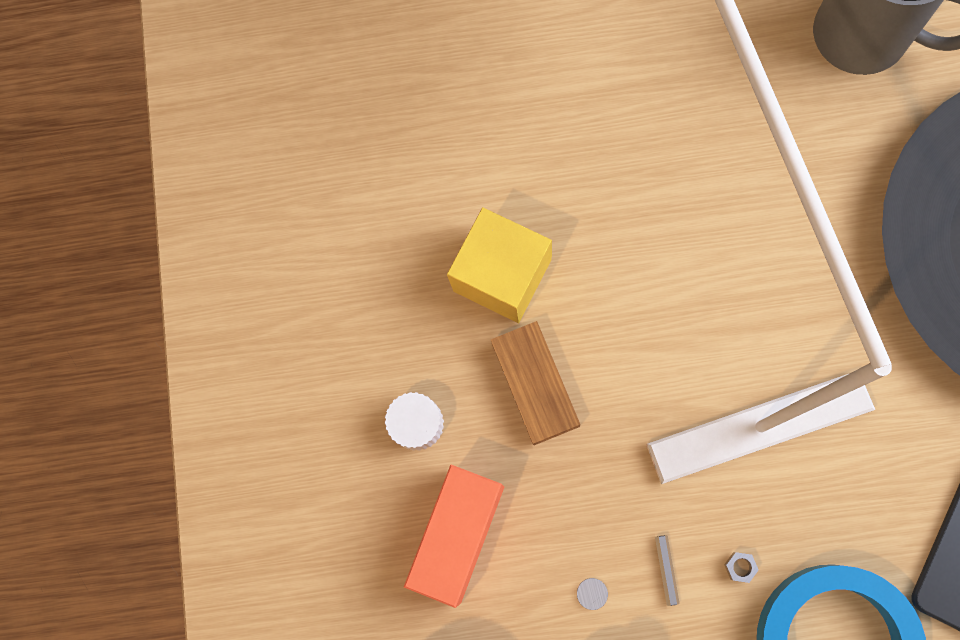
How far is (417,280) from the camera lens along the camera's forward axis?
78.8cm

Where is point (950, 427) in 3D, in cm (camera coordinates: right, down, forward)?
(33.5, 7.7, 74.1)

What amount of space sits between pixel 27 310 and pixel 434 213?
3.534ft

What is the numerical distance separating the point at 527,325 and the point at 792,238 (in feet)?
0.688

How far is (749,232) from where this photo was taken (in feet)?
2.554

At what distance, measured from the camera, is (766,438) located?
2.413 ft

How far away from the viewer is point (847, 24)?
2.445ft

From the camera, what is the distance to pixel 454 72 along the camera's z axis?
819 millimetres

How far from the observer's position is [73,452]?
158.3 cm

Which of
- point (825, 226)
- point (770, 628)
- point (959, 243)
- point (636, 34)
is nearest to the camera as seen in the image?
point (825, 226)

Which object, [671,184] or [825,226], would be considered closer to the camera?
[825,226]

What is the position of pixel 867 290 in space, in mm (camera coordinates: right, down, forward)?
(285, -22, 764)

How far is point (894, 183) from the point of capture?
29.67 inches

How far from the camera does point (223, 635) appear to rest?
74.5 centimetres

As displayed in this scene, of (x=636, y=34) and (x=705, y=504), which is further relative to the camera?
(x=636, y=34)

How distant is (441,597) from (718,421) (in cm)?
23.1

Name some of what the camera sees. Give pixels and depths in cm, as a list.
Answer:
- coin [592, 594]: 73.2 cm
- block [535, 383]: 74.7 cm

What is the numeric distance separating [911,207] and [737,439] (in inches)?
8.41
